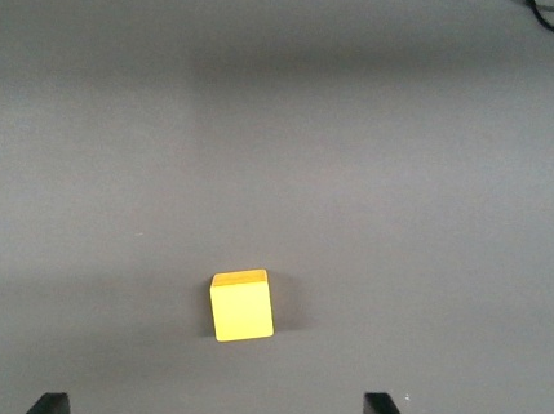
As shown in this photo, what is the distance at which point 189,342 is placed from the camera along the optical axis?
1.572 feet

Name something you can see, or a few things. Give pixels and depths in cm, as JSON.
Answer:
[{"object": "block", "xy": [242, 306], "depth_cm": 42.7}]

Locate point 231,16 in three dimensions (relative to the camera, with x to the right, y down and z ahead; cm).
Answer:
(-4.1, -17.0, 45.2)

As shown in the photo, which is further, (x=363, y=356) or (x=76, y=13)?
(x=363, y=356)

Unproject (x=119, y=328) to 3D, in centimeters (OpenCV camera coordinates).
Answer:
(-15.5, 11.9, 47.3)

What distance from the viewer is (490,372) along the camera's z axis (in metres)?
0.500

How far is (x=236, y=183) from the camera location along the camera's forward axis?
46.7 cm

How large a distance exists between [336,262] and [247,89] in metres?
0.181

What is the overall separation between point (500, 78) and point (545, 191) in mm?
114

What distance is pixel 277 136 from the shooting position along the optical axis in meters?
0.465

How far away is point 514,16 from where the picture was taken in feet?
1.536

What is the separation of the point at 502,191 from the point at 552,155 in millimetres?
55

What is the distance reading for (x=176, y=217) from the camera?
466 millimetres

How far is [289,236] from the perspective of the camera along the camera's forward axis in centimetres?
47.5

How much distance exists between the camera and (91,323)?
1.546 ft

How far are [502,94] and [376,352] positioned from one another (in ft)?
0.879

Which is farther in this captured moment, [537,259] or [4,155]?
[537,259]
